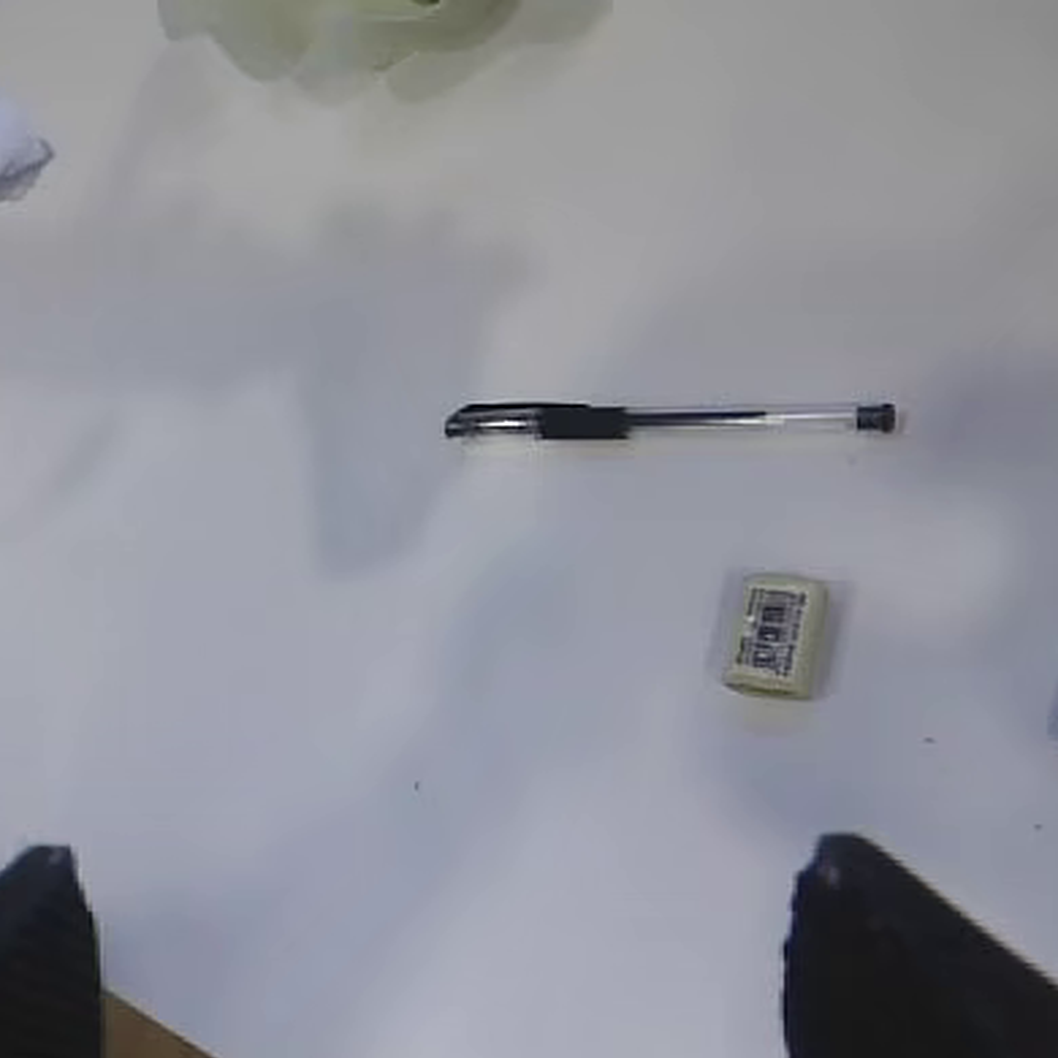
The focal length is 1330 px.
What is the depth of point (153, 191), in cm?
62.2
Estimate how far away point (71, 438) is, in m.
0.596
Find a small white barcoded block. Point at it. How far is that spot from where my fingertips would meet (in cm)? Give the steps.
Where the fingertips would meet: pixel (431, 879), depth ≈ 12.1 cm
Small white barcoded block: pixel (779, 630), depth ≈ 36.6 cm
Forward = object depth - fingertip depth = 36.6 - 12.1 = 24.5 cm
Right of the fingertips ≈ 9.4 cm
Down from the fingertips ≈ -1.7 cm
Distance = sqrt(forward^2 + right^2 + down^2) = sqrt(24.5^2 + 9.4^2 + (-1.7)^2) = 26.3 cm
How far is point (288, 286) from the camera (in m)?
0.547
